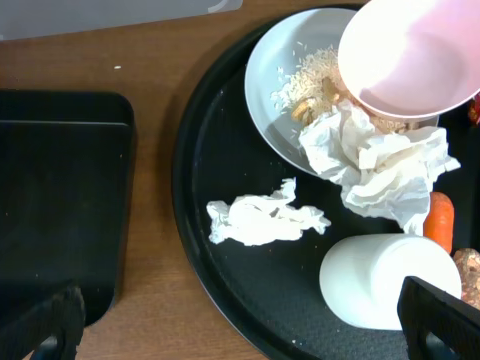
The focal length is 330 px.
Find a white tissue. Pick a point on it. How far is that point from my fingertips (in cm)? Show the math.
Where the fingertips would meet: at (240, 295), depth ≈ 9.5 cm
White tissue: at (386, 166), depth ≈ 24.8 cm
Forward = object depth − fingertip depth = 24.8 − 9.5 = 15.3 cm
Right of the fingertips ≈ 11.0 cm
Down from the fingertips ≈ -4.5 cm
Straight-line distance = √(forward² + right² + down²) = √(15.3² + 11.0² + (-4.5)²) = 19.4 cm
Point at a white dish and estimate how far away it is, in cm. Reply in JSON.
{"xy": [313, 28], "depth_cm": 33.5}
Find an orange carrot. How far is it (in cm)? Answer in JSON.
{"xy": [439, 221], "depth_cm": 26.3}
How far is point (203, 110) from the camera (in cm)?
30.9
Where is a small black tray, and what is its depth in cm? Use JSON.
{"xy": [259, 279], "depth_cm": 27.4}
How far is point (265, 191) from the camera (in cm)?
29.6
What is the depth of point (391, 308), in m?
0.196
